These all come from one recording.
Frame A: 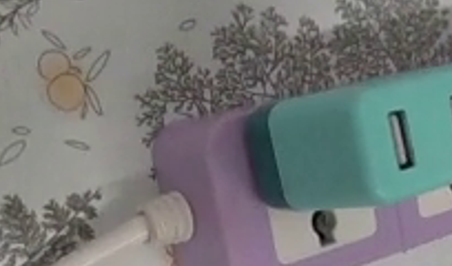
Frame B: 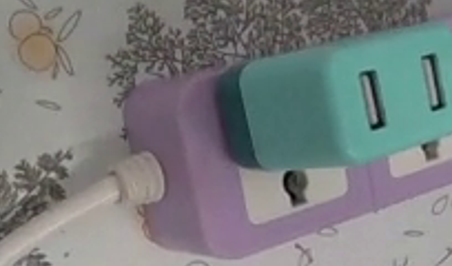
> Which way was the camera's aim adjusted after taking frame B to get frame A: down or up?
up
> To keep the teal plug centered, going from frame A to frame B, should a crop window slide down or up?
up
